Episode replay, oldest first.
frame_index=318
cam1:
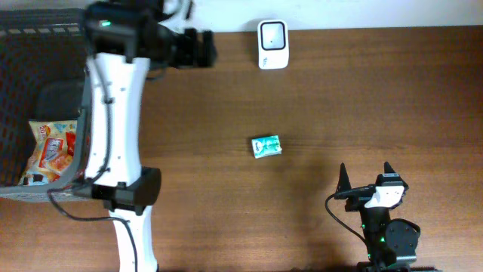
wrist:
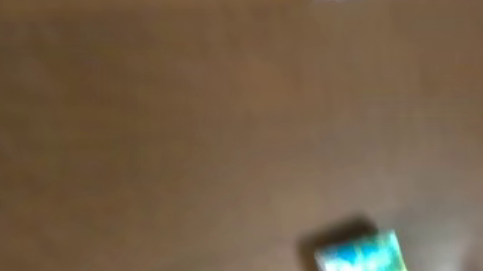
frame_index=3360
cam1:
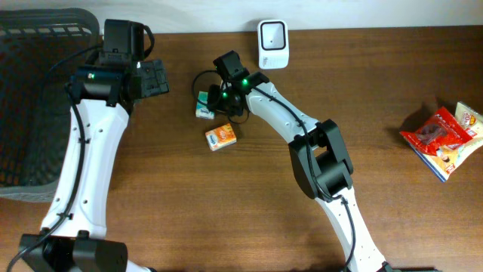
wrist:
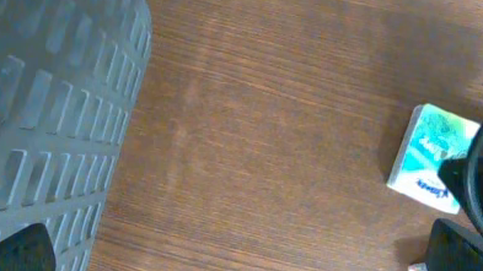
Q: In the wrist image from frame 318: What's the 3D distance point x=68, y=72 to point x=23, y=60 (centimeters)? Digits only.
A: 3.5
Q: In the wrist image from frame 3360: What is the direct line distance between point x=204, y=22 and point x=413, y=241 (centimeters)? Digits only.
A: 26.8
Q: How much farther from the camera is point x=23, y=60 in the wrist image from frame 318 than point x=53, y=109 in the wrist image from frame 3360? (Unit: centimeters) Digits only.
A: 18.6
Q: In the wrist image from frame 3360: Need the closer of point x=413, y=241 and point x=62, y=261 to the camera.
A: point x=62, y=261
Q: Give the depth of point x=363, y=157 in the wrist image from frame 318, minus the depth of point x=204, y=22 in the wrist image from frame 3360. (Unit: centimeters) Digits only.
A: 7.6
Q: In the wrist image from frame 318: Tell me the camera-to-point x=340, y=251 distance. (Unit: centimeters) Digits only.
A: 41.2
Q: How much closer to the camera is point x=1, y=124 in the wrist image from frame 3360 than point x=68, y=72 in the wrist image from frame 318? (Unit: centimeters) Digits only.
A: 23.4
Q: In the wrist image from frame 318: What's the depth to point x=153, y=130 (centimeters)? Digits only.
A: 40.7
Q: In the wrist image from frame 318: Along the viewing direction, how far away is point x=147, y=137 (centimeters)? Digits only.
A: 40.5
